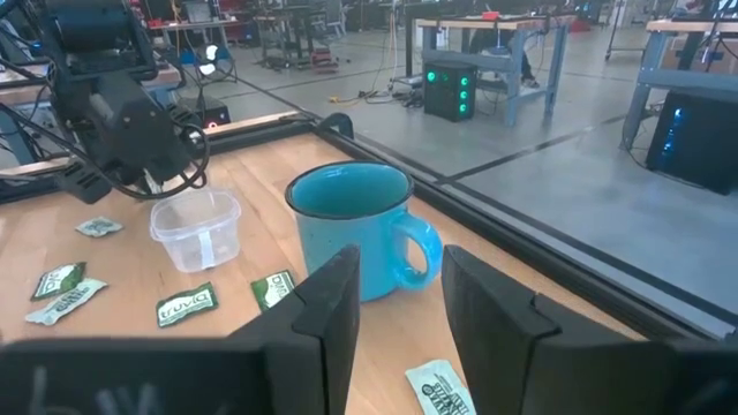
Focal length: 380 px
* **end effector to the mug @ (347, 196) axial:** 10.4 inches
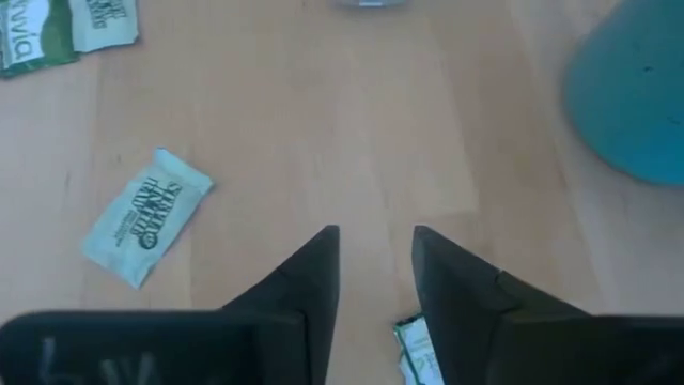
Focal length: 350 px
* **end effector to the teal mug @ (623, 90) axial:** 2.4 inches
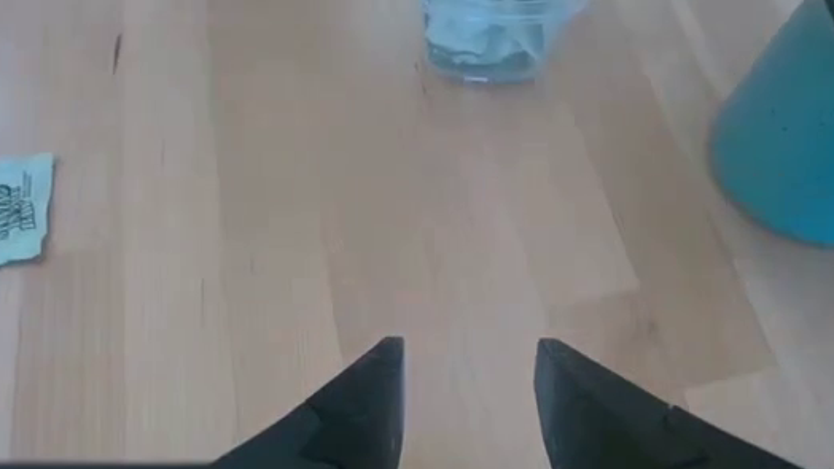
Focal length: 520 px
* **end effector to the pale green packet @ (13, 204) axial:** 6.0 inches
